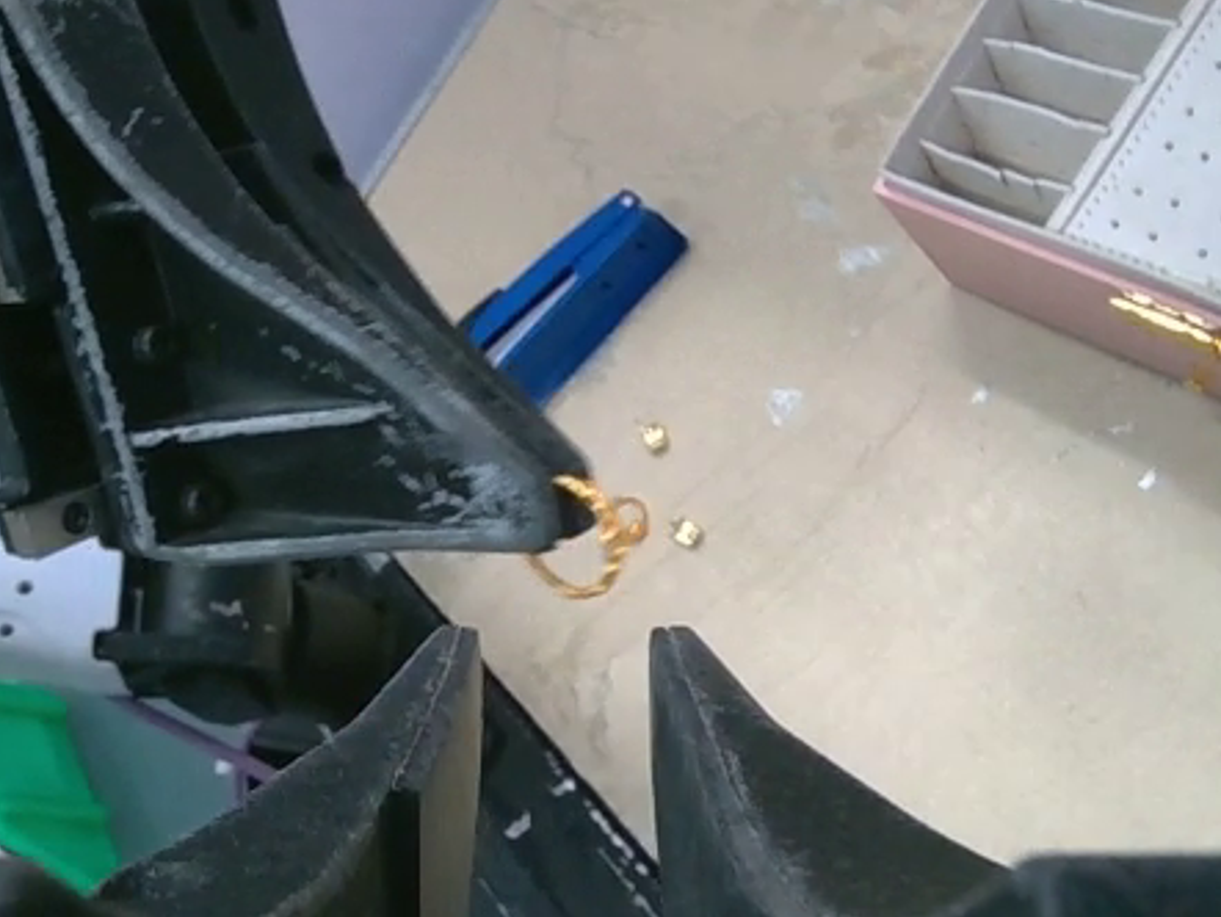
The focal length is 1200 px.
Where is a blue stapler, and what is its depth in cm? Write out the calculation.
Pixel: (540, 324)
Edges: (544, 255), (614, 326)
Size in the image = √((614 − 544)² + (326 − 255)²) = 100 px
True size ≈ 4.8 cm
Depth = focal length × true size ÷ size in the image = 1200 × 4.8 ÷ 100 = 57.6 cm
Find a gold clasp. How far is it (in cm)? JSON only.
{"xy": [1183, 324], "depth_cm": 34.9}
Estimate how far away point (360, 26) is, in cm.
72.6
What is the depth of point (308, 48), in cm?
71.6
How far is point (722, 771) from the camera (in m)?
0.10
